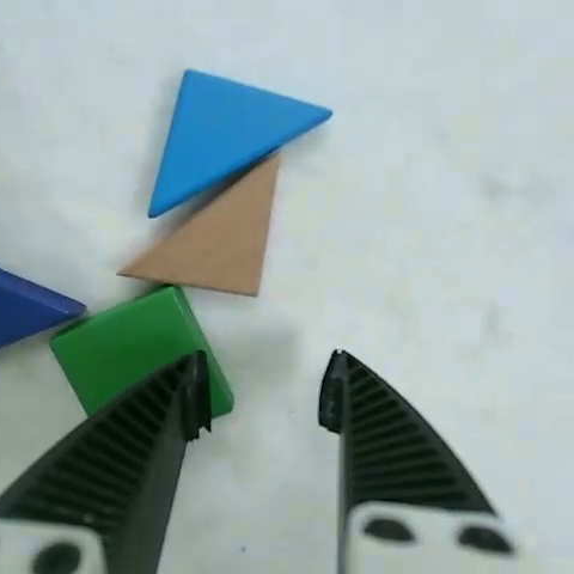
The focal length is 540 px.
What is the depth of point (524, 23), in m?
0.116
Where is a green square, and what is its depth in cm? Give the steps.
Location: (115, 347)
Edge pixels: (82, 403), (206, 341)
Size in pixels = √((206 − 82)² + (403 − 341)²) = 139 px
Real size ≈ 3.4 cm
Distance from the camera = focal length × real size ÷ size in pixels = 540 × 3.4 ÷ 139 = 13.2 cm
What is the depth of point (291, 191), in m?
0.129
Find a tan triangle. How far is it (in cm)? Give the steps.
Location: (215, 251)
Edge pixels: (197, 213), (257, 292)
Size in pixels = √((257 − 197)² + (292 − 213)²) = 99 px
Real size ≈ 2.3 cm
Distance from the camera = focal length × real size ÷ size in pixels = 540 × 2.3 ÷ 99 = 12.5 cm
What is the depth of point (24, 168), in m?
0.134
